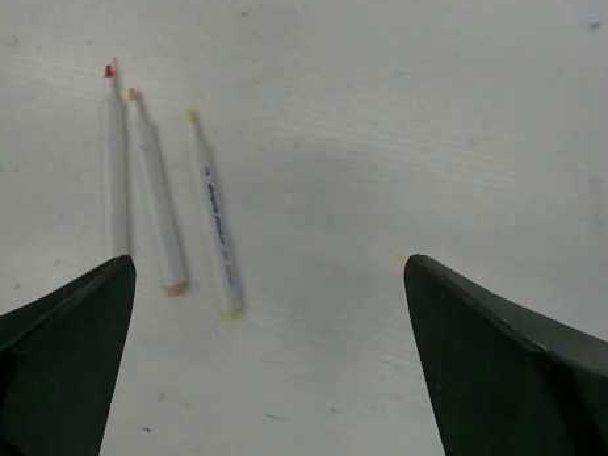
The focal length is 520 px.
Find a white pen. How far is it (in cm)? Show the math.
Pixel: (229, 296)
Opposite edges: (194, 112), (233, 319)
Span in the image = √((233 - 194)² + (319 - 112)²) = 211 px
Actual span ≈ 11.2 cm
Distance from the camera = focal length · actual span / span in the image = 520 · 11.2 / 211 = 27.6 cm
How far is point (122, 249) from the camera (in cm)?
27.3
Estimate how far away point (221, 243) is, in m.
0.274
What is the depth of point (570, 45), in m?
0.255
